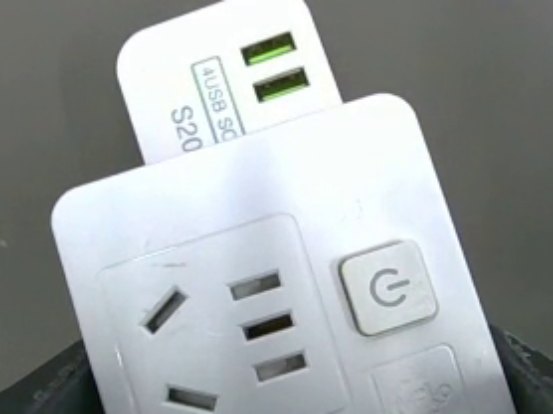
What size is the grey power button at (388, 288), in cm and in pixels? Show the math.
Actual size ≈ 1.2 cm
Edge pixels: (375, 248), (401, 326)
Size in the image = √((401 − 375)² + (326 − 248)²) = 82 px
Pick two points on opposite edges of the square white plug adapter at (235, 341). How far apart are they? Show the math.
Actual size ≈ 5.9 cm
Edge pixels: (99, 386), (466, 266)
Size in the image = √((466 − 99)² + (386 − 266)²) = 386 px
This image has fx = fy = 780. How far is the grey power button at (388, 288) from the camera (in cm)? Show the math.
Distance = focal length × actual size / size in the image = 780 × 1.2 / 82 = 11.4 cm
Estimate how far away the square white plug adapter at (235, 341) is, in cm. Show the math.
Distance = focal length × actual size / size in the image = 780 × 5.9 / 386 = 11.9 cm
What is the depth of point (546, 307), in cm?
24.4
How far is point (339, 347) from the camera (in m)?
0.117
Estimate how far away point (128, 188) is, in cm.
12.0
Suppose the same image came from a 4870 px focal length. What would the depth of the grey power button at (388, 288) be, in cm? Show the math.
Distance = focal length × actual size / size in the image = 4870 × 1.2 / 82 = 71.3 cm
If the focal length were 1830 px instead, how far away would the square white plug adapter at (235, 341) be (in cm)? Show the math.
Distance = focal length × actual size / size in the image = 1830 × 5.9 / 386 = 28.0 cm
